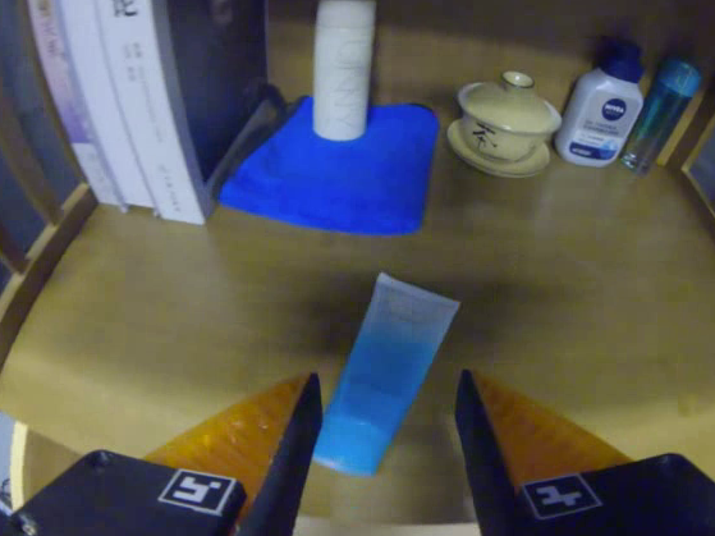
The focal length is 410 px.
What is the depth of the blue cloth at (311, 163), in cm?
28.8
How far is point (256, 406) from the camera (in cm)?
11.7
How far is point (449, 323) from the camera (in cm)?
21.3
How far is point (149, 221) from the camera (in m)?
0.242
